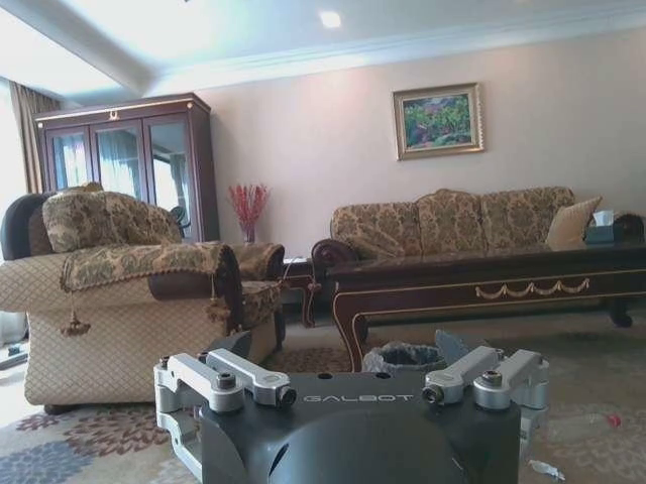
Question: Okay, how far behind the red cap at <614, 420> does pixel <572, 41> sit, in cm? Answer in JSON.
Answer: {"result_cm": 231}

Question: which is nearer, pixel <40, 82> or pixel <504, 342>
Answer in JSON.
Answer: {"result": "pixel <504, 342>"}

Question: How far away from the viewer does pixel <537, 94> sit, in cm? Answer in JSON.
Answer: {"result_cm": 350}

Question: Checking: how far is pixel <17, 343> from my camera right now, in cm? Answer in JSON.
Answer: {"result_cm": 328}

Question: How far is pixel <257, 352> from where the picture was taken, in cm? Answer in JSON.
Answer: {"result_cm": 190}

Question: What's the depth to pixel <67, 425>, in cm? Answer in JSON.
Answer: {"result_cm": 149}

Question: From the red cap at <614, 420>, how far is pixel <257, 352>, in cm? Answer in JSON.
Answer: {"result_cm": 139}

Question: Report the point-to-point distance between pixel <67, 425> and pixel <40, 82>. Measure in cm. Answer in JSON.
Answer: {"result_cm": 326}

